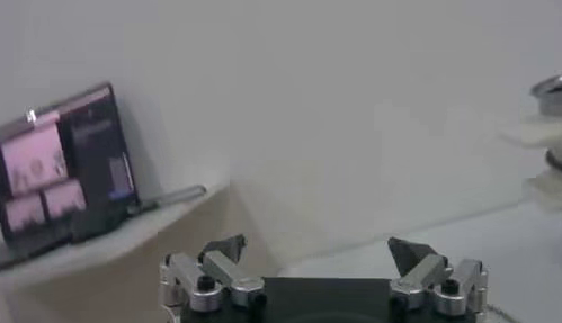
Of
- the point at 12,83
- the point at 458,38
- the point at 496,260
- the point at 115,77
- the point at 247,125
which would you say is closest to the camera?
the point at 496,260

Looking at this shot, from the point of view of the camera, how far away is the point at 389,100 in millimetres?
657

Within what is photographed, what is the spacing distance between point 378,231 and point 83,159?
61.6 cm

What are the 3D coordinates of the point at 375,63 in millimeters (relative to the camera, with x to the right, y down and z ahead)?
(170, -176, 652)

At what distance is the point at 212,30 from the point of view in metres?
0.72

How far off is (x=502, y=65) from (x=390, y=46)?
19.2cm

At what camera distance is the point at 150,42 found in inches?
29.85

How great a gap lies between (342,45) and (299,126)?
0.556 feet

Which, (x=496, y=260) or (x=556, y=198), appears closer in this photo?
(x=556, y=198)

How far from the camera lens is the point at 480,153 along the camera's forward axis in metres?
0.63

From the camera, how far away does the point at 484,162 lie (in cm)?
63.1

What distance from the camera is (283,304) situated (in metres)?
0.15

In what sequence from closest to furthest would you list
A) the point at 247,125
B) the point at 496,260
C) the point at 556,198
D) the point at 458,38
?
the point at 556,198 < the point at 496,260 < the point at 458,38 < the point at 247,125

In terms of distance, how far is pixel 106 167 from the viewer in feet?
2.54

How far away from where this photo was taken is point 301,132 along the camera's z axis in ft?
2.32

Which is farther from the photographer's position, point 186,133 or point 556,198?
point 186,133

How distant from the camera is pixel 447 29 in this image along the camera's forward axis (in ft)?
2.01

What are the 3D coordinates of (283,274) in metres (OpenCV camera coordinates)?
(0.005, 0.219, 0.728)

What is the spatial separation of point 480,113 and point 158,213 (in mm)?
559

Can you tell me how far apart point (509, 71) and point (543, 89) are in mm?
254

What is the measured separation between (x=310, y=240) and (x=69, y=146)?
21.17 inches

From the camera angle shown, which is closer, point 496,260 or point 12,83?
point 496,260

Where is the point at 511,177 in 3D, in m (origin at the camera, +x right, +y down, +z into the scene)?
(0.405, 0.028, 0.623)
